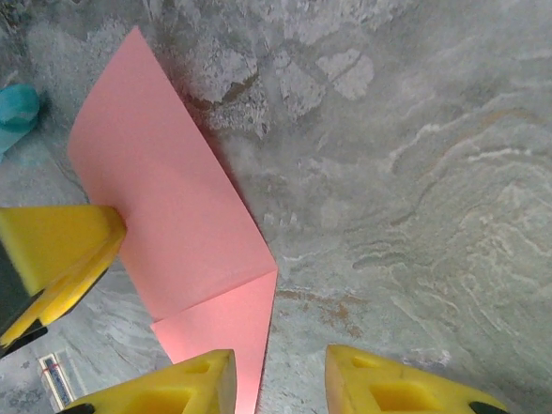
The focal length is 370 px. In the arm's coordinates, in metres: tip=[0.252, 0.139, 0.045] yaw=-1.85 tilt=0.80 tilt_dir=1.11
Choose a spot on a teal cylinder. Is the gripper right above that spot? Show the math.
Teal cylinder: at (2, 122)
Spot straight below the gripper: (351, 316)
Offset right in the picture: about -0.269 m
Offset up in the picture: about 0.058 m
Picture right, in the arm's axes = (cos(yaw), sin(yaw)) = (cos(-1.85), sin(-1.85)) = (-0.276, -0.961)
Picture up, in the arm's axes = (-sin(yaw), cos(yaw)) = (0.961, -0.276)
Move = offset right * picture right + offset up * picture up = -0.269 * (-0.276, -0.961) + 0.058 * (0.961, -0.276) = (0.130, 0.243) m
Goal = tip + move = (0.252, 0.139) + (0.130, 0.243) = (0.382, 0.382) m
Distance to move = sqrt(0.130^2 + 0.243^2) = 0.276 m
Lined up (within 0.02 m)? 0.276 >= 0.02, so no
